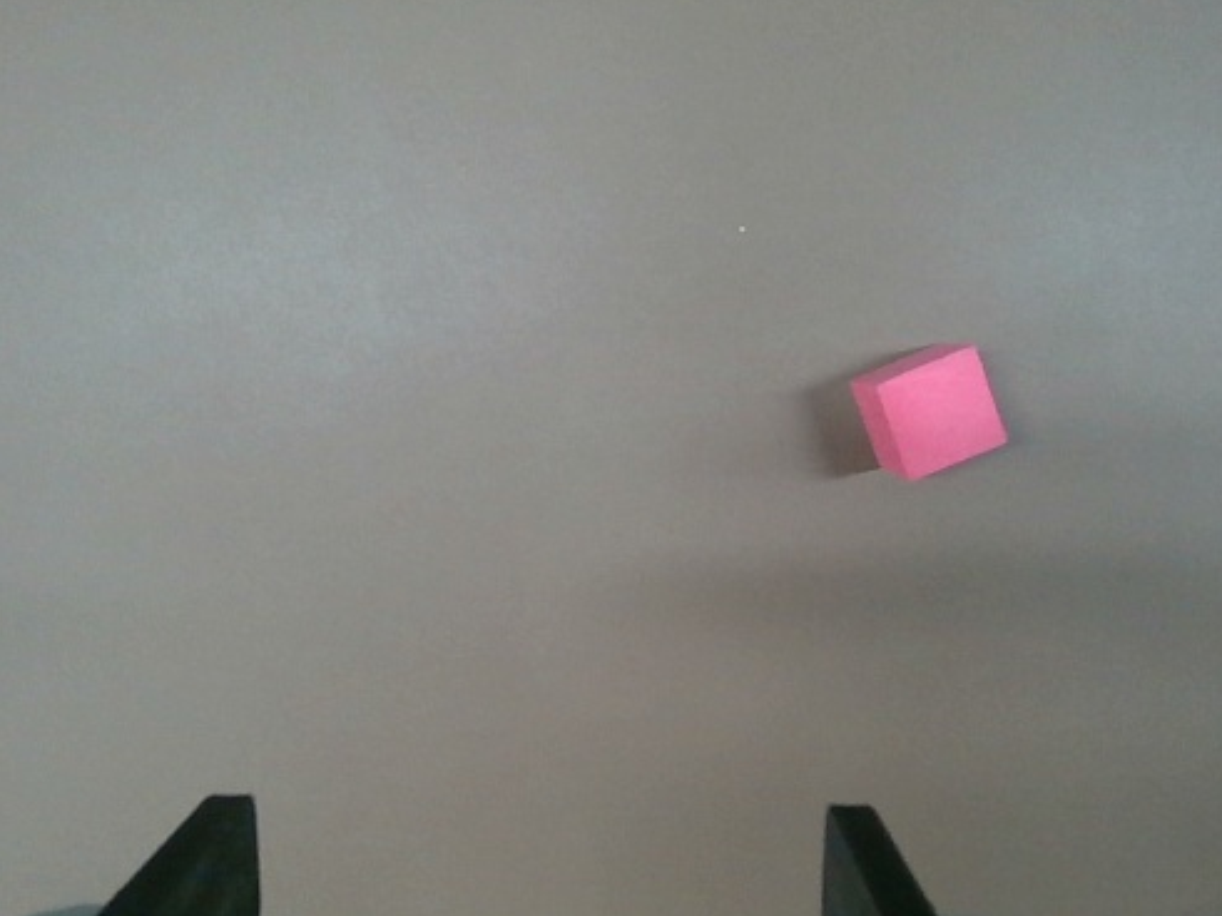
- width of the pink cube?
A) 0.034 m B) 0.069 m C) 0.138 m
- B) 0.069 m
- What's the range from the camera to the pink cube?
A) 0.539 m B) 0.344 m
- A) 0.539 m
